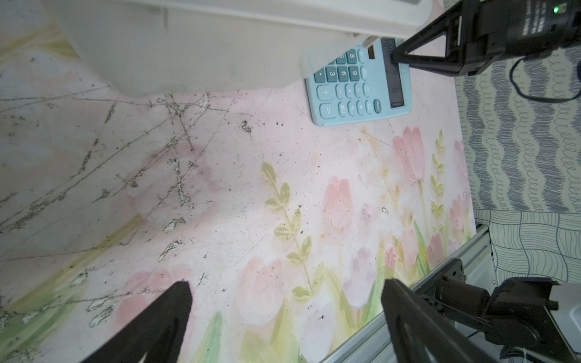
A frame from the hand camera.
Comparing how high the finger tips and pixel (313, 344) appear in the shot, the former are higher.
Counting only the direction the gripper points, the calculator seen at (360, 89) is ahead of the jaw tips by 8.9 in.
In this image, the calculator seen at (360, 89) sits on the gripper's right.
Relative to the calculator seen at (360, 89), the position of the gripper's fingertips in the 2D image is lower.
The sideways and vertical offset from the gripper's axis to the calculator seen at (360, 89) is 3.8 in right and 2.5 in up.
